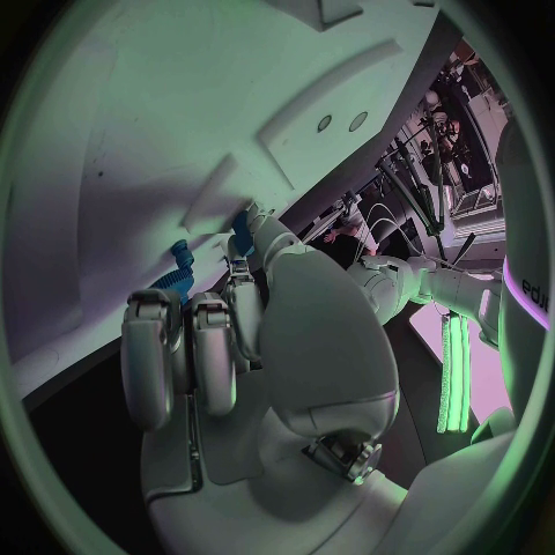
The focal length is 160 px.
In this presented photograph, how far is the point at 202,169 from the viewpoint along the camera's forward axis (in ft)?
0.23

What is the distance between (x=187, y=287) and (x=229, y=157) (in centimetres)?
11.9

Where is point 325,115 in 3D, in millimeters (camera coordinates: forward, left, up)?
(76, -33, 83)

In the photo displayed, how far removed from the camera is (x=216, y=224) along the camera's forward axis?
114 millimetres

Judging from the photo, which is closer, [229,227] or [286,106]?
[286,106]

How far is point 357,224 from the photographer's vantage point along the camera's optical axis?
163.7 cm

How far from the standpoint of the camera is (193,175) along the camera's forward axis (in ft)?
0.22

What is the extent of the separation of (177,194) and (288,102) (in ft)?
0.24

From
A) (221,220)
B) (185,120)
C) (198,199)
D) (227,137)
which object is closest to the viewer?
(185,120)

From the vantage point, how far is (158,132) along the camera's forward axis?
3.8cm

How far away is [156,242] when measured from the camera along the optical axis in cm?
8.5

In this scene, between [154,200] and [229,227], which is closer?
[154,200]

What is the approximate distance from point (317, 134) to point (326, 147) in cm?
3.3

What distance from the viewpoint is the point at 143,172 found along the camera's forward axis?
0.147 ft

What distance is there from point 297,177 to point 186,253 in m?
0.12

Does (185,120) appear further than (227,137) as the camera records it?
No

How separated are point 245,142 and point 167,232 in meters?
0.07

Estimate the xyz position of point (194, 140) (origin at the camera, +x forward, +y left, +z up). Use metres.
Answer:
(0.052, 0.034, 0.047)

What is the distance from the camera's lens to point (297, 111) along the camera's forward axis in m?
0.07

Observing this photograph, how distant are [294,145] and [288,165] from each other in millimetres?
20

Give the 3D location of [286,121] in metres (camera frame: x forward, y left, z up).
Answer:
(0.070, -0.007, 0.069)

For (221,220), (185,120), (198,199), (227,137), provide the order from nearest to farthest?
1. (185,120)
2. (227,137)
3. (198,199)
4. (221,220)

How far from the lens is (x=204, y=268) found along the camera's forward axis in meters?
0.20
